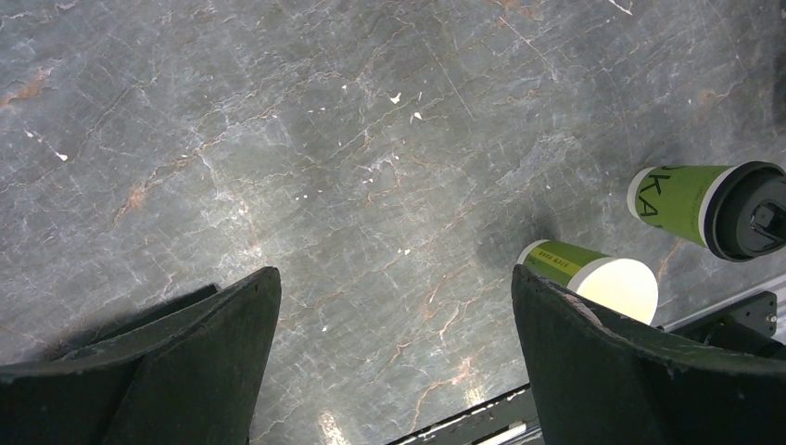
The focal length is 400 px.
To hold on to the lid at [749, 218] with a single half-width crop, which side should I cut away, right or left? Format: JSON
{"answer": "left"}
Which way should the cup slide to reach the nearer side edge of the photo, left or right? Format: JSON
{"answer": "right"}
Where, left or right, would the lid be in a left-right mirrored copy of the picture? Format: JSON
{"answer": "left"}
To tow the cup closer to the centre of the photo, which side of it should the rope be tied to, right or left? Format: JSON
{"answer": "left"}
